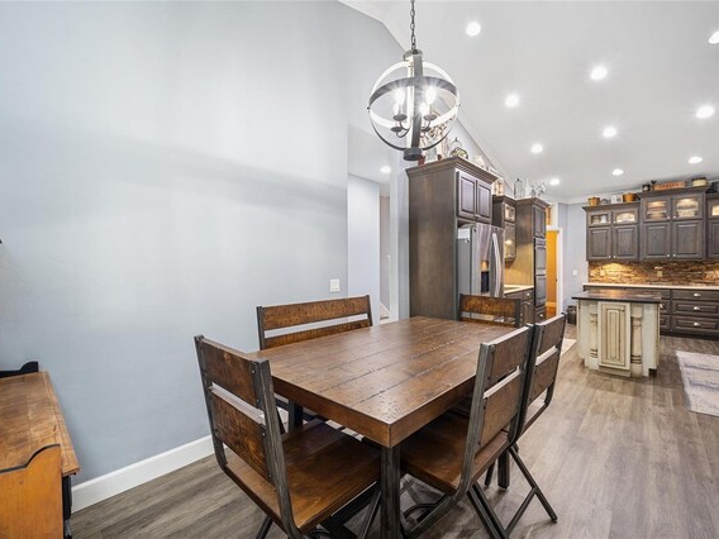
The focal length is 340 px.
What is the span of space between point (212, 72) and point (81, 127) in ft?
2.81

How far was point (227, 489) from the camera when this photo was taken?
192 centimetres

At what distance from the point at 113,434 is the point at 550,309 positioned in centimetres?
872

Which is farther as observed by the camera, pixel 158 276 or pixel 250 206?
pixel 250 206

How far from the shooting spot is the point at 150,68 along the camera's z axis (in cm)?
198

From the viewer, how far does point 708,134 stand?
4.67m

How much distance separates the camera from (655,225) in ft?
20.0

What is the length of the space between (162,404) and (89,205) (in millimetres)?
1192

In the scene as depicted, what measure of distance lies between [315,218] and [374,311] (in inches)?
126

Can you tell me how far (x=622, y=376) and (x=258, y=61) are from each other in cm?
472

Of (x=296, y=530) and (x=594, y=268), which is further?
(x=594, y=268)

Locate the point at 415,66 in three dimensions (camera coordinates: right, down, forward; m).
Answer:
(0.29, -1.03, 1.71)

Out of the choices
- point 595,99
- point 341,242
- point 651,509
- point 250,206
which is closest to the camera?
point 651,509

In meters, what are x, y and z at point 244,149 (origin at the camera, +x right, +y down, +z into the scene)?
(-0.80, -0.84, 2.40)

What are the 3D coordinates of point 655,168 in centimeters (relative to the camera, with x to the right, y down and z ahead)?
(514, -175, 574)

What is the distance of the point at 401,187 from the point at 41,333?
315cm

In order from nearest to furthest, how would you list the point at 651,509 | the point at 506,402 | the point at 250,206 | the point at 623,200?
the point at 506,402 < the point at 651,509 < the point at 250,206 < the point at 623,200

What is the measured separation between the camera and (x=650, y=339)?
3626 millimetres

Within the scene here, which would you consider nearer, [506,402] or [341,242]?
[506,402]

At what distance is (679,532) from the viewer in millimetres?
1546

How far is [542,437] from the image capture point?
244 cm

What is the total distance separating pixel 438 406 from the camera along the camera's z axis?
1.11m

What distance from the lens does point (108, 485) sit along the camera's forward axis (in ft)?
6.04
